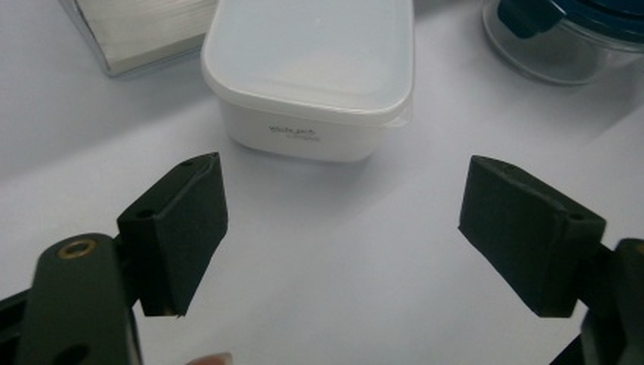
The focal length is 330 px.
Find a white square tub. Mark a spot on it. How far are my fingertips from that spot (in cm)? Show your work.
Where the fingertips would meet: pixel (351, 188), depth ≈ 11.2 cm
White square tub: pixel (312, 69), depth ≈ 17.0 cm
Forward = object depth - fingertip depth = 17.0 - 11.2 = 5.8 cm
Right of the fingertips ≈ -1.5 cm
Down from the fingertips ≈ -6.0 cm
Straight-line distance = sqrt(forward^2 + right^2 + down^2) = sqrt(5.8^2 + (-1.5)^2 + (-6.0)^2) = 8.5 cm
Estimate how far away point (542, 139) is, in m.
0.26
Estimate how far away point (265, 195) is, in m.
0.20
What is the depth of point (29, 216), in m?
0.18
